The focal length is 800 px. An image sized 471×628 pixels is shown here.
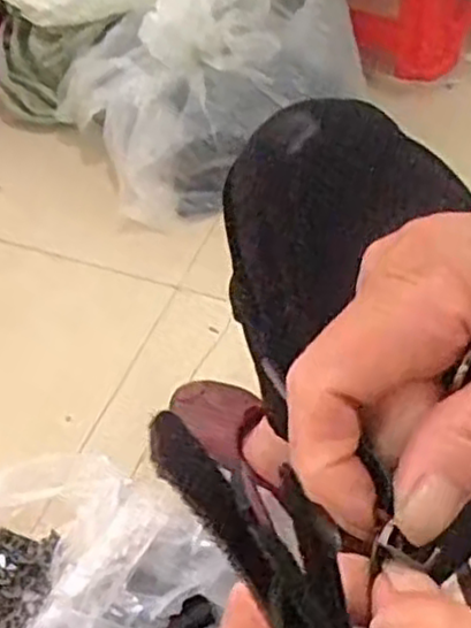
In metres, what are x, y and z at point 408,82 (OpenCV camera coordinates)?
(0.269, -0.357, 1.259)

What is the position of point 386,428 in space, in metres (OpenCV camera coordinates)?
(0.038, 0.029, 0.199)

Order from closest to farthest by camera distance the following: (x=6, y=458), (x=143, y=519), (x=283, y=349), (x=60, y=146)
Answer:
(x=283, y=349) < (x=143, y=519) < (x=6, y=458) < (x=60, y=146)

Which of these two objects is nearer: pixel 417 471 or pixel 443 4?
pixel 417 471

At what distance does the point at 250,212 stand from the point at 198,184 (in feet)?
2.025

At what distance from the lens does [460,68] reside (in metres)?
1.238

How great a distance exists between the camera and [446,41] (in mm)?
1197

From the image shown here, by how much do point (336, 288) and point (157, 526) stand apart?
1.000 ft

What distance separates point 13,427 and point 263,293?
53.2 centimetres

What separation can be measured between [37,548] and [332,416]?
0.722 m

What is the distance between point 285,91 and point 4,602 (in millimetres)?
747

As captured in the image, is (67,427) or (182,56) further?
(182,56)

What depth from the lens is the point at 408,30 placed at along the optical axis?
1.182 metres

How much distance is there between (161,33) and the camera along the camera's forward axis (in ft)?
3.749

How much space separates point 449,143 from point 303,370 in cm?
122.5

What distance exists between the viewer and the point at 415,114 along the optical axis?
129.7 centimetres

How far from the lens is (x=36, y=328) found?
1057mm

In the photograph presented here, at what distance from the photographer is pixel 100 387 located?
989 mm

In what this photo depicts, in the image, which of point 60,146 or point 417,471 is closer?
point 417,471

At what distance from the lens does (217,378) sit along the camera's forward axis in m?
0.966

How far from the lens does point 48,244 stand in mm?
1145

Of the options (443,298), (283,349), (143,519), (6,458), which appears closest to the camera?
(443,298)

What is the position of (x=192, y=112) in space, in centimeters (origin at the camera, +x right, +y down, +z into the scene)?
(-5.5, -26.6, 109.5)
